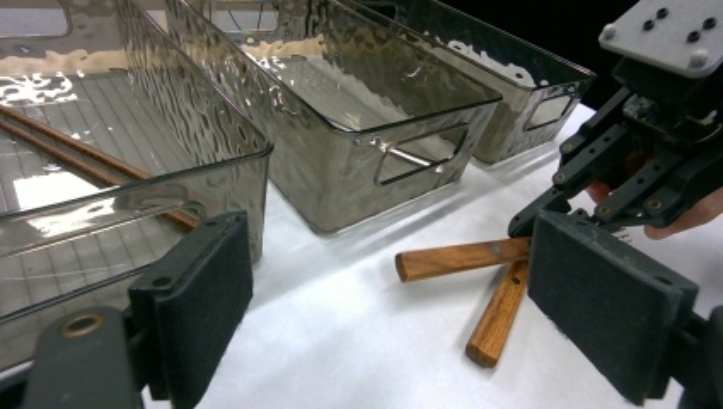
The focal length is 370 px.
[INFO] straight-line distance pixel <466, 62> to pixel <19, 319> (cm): 32.4
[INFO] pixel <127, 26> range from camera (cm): 28.7
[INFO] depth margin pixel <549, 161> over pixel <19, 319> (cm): 24.8
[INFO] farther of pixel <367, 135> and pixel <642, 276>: pixel <367, 135>
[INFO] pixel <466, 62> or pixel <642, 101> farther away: pixel <466, 62>
